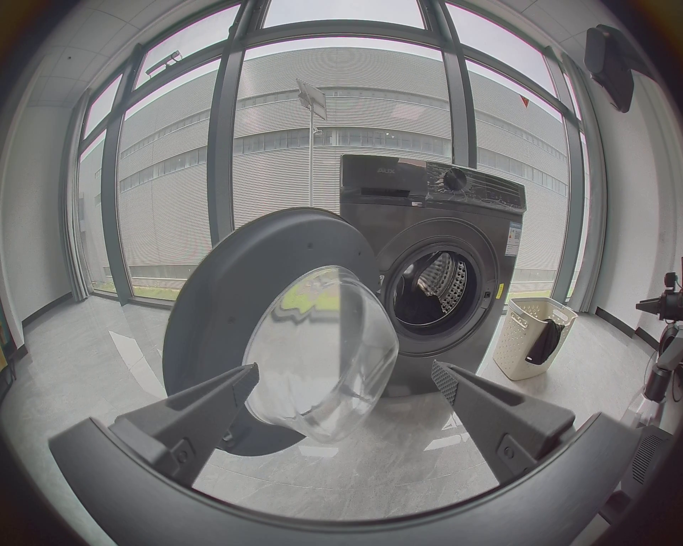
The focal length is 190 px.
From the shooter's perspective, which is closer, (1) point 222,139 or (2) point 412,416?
(2) point 412,416

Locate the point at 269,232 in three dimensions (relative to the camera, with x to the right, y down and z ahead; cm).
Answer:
(-7.7, -4.4, 19.1)

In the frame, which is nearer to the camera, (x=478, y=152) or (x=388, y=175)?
(x=388, y=175)

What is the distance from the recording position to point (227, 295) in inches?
6.42

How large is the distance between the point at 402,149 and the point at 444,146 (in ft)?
0.950

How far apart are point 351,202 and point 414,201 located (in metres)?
0.159

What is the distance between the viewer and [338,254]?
0.295 m

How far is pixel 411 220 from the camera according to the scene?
17.62 inches

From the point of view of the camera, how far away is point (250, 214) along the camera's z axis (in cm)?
106.9

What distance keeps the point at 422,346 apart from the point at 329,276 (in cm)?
48.0

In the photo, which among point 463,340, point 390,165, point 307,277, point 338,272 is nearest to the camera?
point 307,277

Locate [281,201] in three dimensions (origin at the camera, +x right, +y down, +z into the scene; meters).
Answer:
(-0.361, -0.431, 1.051)

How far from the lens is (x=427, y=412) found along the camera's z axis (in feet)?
1.903

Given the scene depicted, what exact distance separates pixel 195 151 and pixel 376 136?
117.2 cm

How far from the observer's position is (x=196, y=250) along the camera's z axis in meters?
1.093

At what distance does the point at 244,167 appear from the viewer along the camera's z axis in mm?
989

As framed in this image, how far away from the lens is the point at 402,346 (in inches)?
22.50

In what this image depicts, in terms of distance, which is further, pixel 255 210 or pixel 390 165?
pixel 255 210

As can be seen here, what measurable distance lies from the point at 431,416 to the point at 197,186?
1.756 metres

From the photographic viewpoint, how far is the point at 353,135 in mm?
937

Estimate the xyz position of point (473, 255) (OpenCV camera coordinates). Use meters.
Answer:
(0.397, -0.052, 0.479)

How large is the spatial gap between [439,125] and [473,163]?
34.0cm

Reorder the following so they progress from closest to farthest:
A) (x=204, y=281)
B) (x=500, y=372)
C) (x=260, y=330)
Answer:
1. (x=204, y=281)
2. (x=260, y=330)
3. (x=500, y=372)
